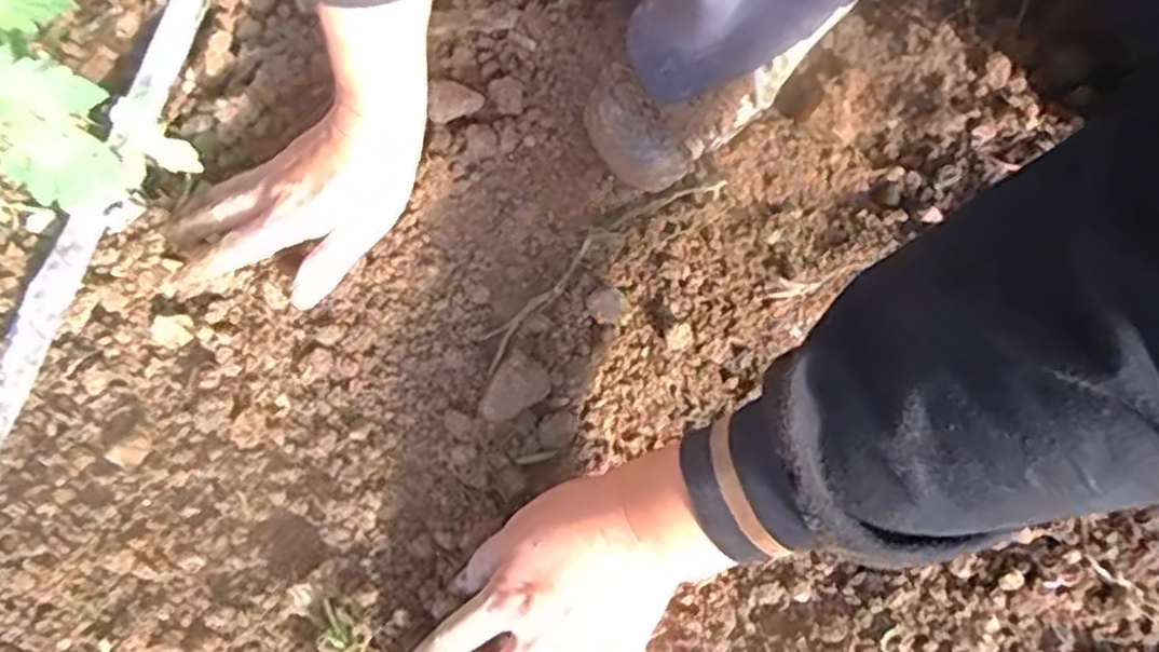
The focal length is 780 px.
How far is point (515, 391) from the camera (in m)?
0.428
